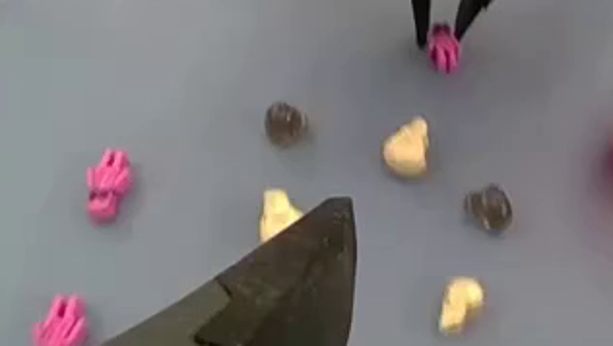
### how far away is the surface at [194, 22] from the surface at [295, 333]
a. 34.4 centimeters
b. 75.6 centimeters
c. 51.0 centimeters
a.

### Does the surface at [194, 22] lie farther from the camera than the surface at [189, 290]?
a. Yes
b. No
a.

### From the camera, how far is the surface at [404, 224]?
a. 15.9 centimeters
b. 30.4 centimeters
b.

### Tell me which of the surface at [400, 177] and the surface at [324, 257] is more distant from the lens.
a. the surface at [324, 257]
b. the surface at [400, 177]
b.

